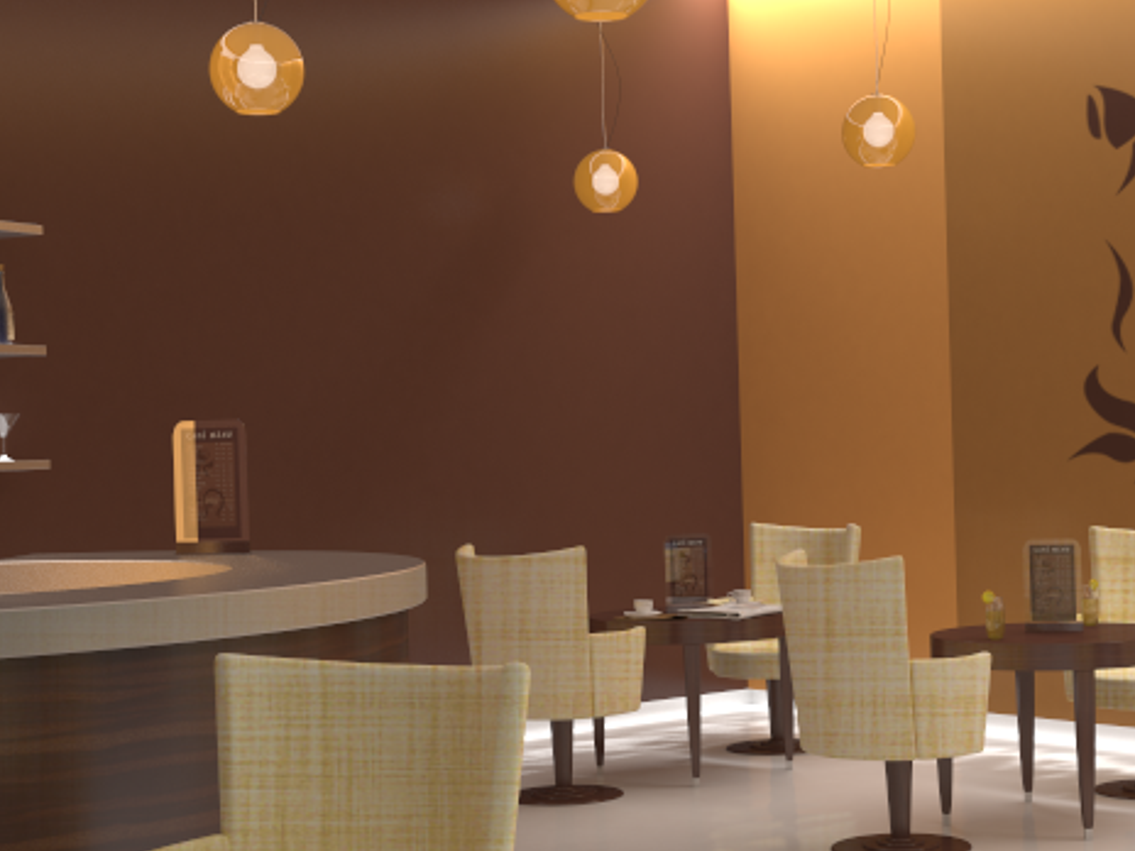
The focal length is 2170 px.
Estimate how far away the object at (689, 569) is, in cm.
928.1
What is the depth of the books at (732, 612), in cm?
904.0
